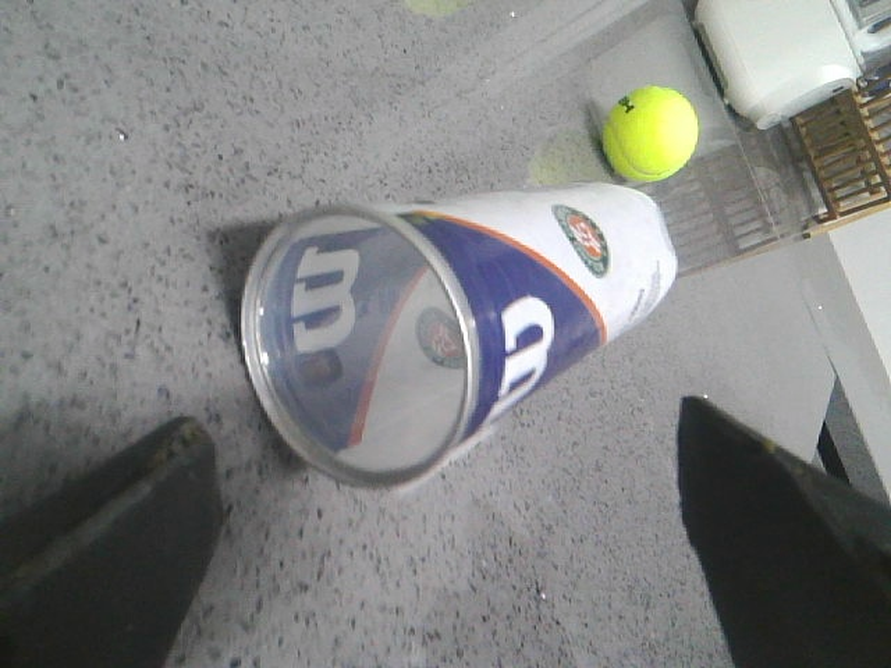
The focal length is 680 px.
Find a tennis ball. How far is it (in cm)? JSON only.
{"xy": [650, 131], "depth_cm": 46.3}
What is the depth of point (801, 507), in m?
0.078
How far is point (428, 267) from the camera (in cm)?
16.5
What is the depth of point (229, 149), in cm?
21.8
